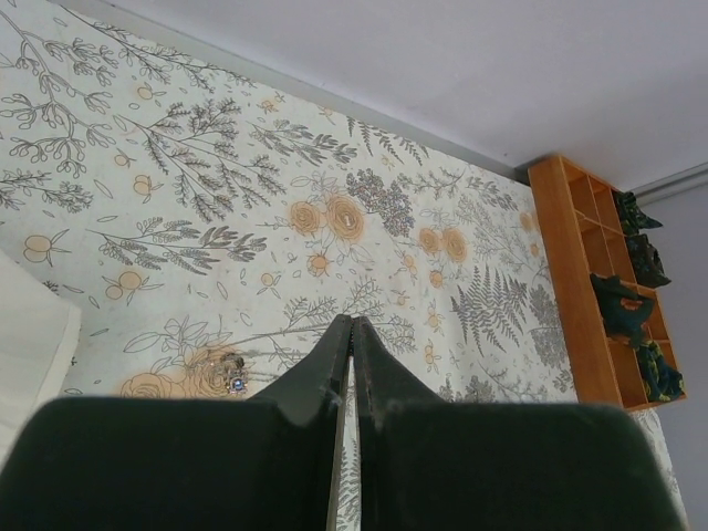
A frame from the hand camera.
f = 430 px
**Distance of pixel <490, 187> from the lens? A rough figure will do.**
54 cm.

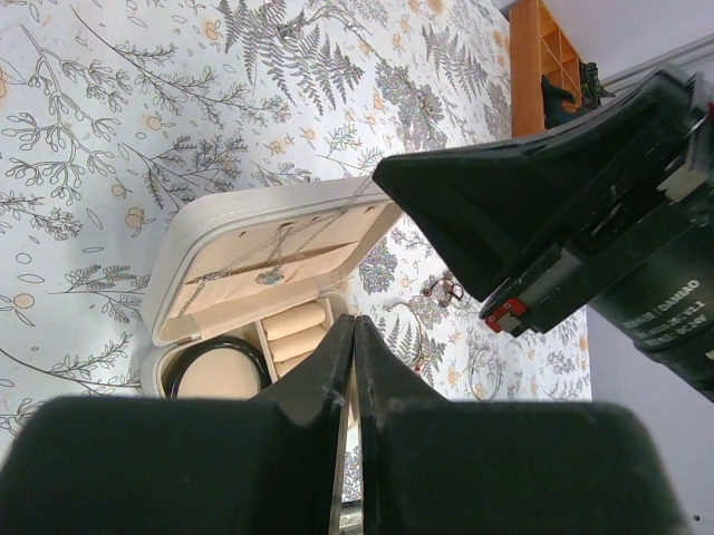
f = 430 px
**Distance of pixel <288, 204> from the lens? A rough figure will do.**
21 cm.

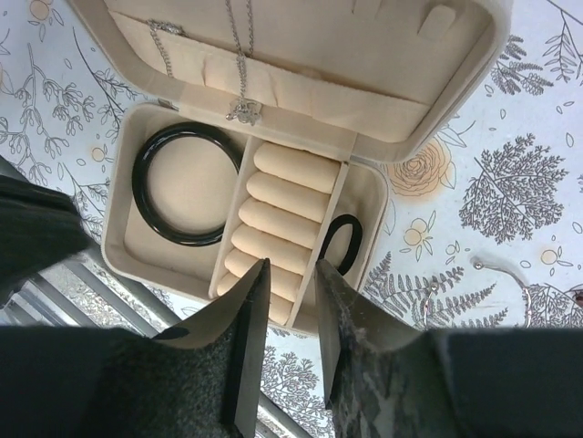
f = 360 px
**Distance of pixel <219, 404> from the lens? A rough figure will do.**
6 cm.

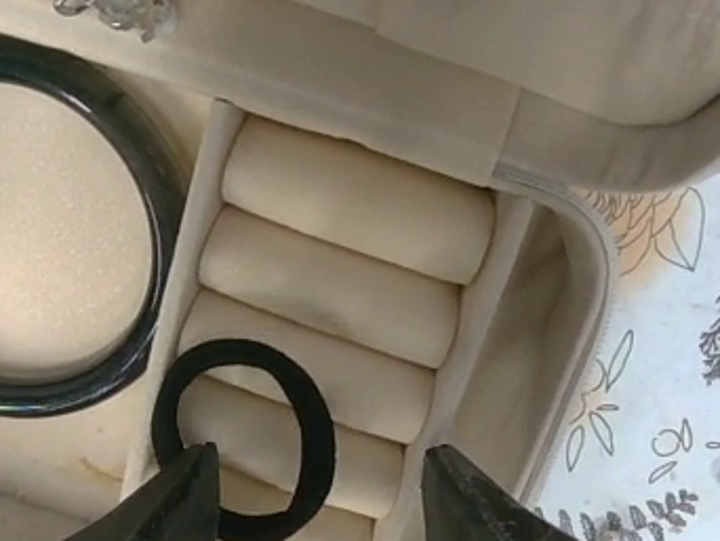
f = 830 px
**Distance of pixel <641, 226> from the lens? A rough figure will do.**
17 cm.

